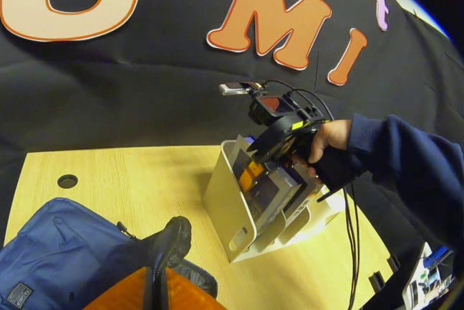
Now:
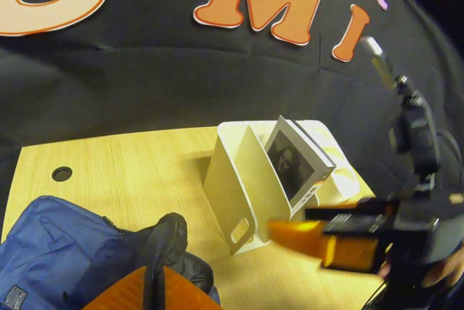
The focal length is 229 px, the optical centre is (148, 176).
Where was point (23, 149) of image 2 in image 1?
[29, 155]
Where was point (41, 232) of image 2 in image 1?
[54, 232]
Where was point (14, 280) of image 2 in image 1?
[21, 276]
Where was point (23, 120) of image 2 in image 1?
[34, 126]
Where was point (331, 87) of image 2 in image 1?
[325, 110]
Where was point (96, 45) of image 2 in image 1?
[115, 59]
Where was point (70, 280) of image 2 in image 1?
[78, 280]
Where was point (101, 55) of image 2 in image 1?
[118, 70]
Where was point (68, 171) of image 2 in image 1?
[73, 179]
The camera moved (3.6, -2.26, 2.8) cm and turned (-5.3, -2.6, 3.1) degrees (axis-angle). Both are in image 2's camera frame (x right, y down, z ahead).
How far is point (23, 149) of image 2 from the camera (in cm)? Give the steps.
In image 1: (29, 155)
Lens distortion: too large to triangulate
Estimated depth: about 64.5 cm
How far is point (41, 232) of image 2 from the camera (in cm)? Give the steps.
In image 1: (54, 232)
Lens distortion: too large to triangulate
Estimated depth: about 34.7 cm
